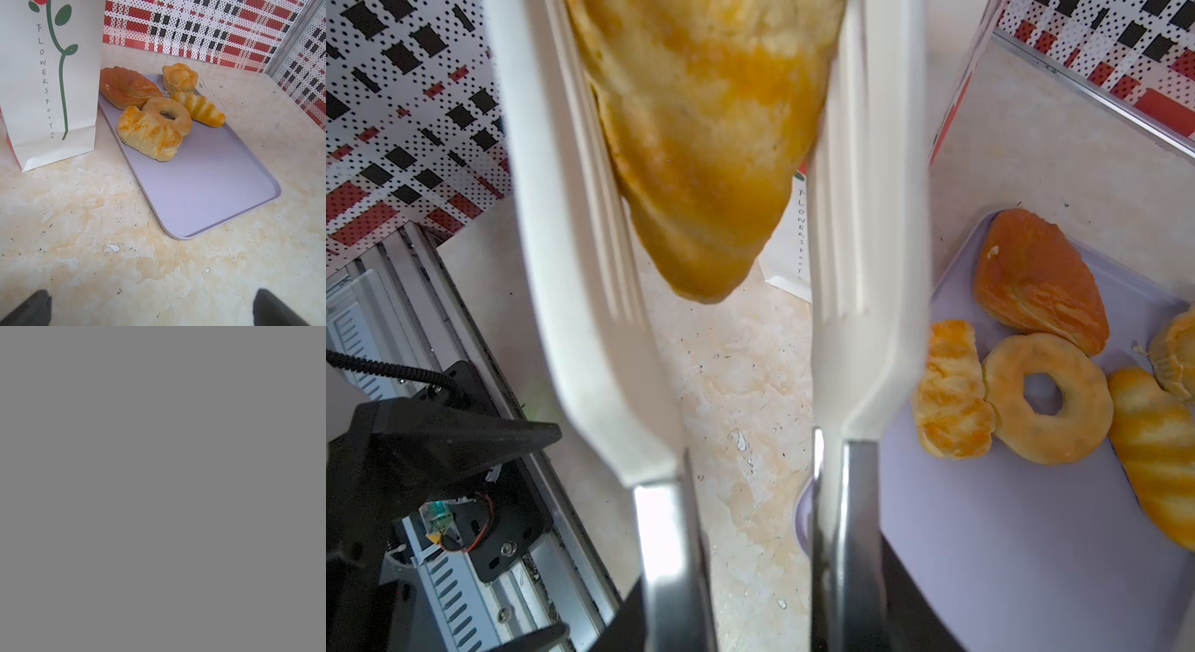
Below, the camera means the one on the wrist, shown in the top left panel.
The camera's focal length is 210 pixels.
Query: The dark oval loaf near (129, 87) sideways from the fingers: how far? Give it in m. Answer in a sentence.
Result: The TCP must translate sideways to align with the dark oval loaf near (129, 87), by 0.037 meters to the left.
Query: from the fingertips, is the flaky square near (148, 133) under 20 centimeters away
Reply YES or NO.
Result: NO
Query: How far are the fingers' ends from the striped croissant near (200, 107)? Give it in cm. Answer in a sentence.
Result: The Euclidean distance from the gripper fingertips to the striped croissant near (200, 107) is 42.4 centimeters.
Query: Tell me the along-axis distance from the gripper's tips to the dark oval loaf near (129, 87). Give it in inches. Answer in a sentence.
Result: Along where the gripper points, the separation between its tips and the dark oval loaf near (129, 87) is 14.9 inches.
